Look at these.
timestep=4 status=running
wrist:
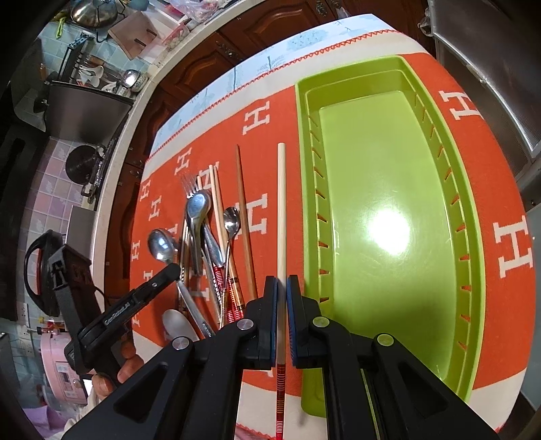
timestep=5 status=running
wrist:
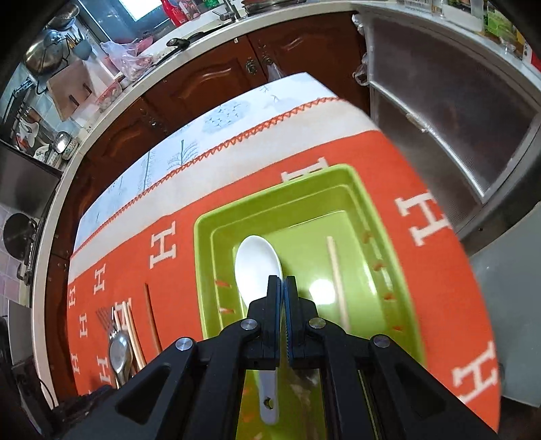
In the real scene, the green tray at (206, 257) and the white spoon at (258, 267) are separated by 40 mm, point to point.
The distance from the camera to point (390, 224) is 143 mm.
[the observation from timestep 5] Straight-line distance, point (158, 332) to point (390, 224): 234 mm.
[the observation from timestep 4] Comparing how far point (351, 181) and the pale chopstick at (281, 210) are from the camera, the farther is point (351, 181).
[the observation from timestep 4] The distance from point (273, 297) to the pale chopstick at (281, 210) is 60 mm.
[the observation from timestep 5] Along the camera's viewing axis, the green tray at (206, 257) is 148 mm out.
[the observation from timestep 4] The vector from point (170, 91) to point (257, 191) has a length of 828 mm.
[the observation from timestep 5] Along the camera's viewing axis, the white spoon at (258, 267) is 149 mm out.
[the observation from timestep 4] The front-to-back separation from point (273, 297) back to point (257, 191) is 132 mm.
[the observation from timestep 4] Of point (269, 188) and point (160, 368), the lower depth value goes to point (160, 368).
